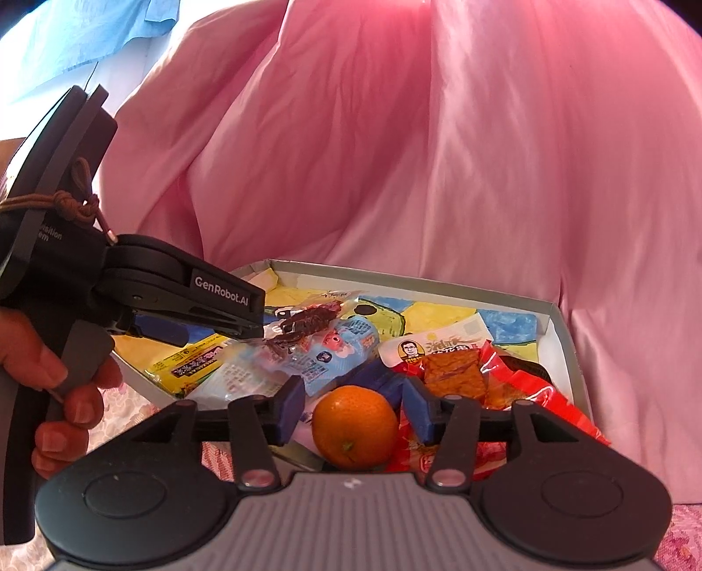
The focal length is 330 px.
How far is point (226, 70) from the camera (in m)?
0.347
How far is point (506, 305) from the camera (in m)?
0.304
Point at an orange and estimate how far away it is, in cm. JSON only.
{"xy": [354, 423], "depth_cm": 11.9}
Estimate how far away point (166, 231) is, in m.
0.380
